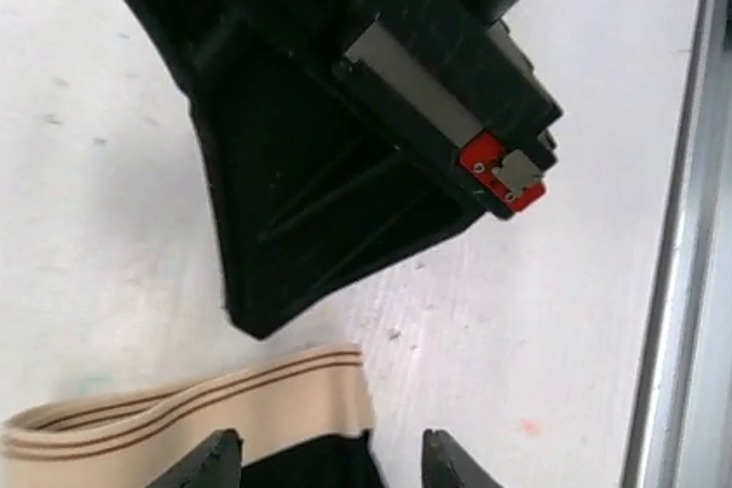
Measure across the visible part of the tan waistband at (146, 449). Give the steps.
True size ≈ 13.6 cm
Opposite edges: (4, 479), (370, 403)
Size in pixels = √((370 − 4)² + (479 − 403)²) = 374 px
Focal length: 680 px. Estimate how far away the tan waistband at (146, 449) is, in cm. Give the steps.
Distance = focal length × true size / size in pixels = 680 × 13.6 / 374 = 24.7 cm
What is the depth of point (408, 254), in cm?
15.9
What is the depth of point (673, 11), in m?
0.324
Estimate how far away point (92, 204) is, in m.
0.261
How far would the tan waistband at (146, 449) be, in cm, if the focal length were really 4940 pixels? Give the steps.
Distance = focal length × true size / size in pixels = 4940 × 13.6 / 374 = 179.6 cm
